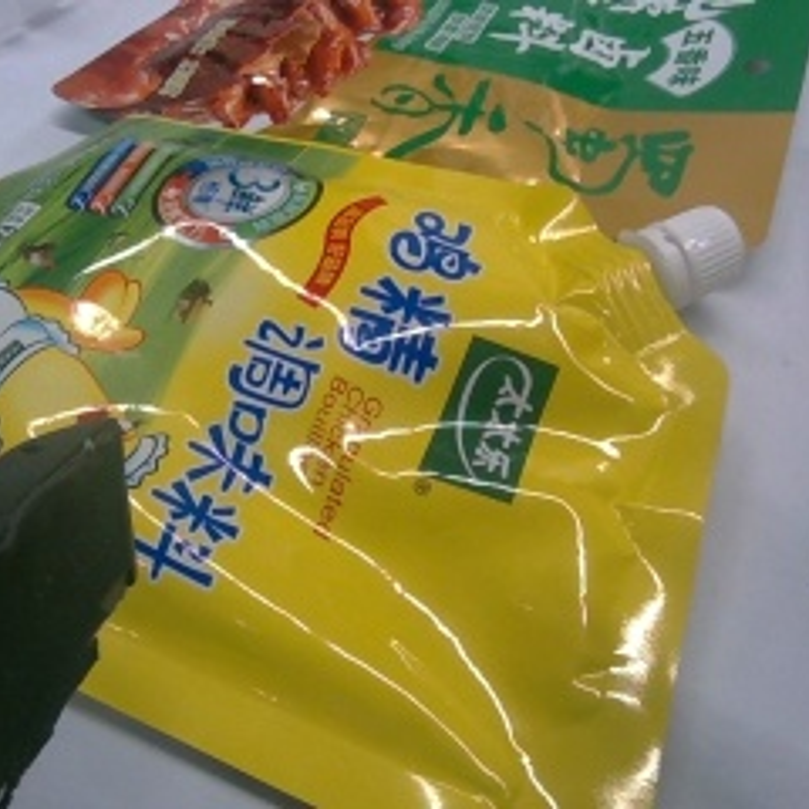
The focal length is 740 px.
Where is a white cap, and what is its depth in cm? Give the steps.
Pixel: (696, 251)
Edges: (670, 218), (710, 292)
Span in pixels = sqrt((710 - 670)^2 + (292 - 218)^2) = 84 px
True span: about 1.9 cm
Depth = focal length * true span / span in pixels = 740 * 1.9 / 84 = 16.7 cm
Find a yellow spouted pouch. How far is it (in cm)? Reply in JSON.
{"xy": [402, 379], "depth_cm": 15.2}
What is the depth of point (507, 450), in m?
0.145
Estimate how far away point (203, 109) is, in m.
0.237
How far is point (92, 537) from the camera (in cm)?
8.0
